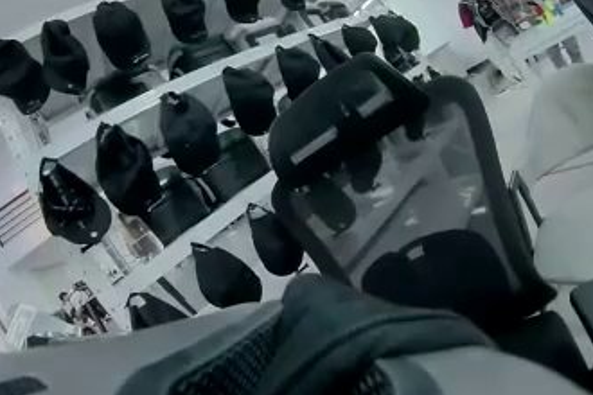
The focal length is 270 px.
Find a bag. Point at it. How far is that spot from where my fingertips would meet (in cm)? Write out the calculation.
Where the fingertips would meet: at (272, 296), depth ~ 10.7 cm
Bag: at (225, 280), depth ~ 64.5 cm
Ahead = object depth - fingertip depth = 64.5 - 10.7 = 53.8 cm
Right of the fingertips ~ -15.4 cm
Down from the fingertips ~ 23.0 cm
Straight-line distance = sqrt(ahead**2 + right**2 + down**2) = sqrt(53.8**2 + (-15.4)**2 + 23.0**2) = 60.5 cm
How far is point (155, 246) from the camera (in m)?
0.723
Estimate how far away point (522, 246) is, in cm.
43.0
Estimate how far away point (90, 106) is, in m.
0.834
